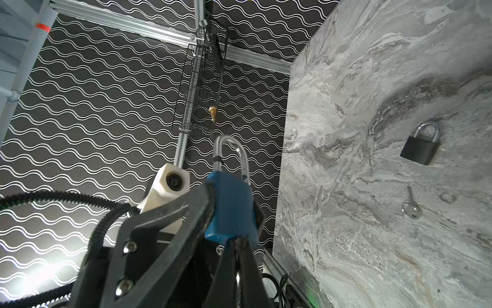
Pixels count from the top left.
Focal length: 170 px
what is distance of the small blue padlock at x=233, y=222 to the camera
Tell me briefly. That's 9.0cm.
How long is it, the dark padlock at x=419, y=149? Tell me briefly. Around 5.3cm long.
Estimate the camera's range to the dark padlock at x=419, y=149. Tell me briefly. Estimated at 22.4cm.
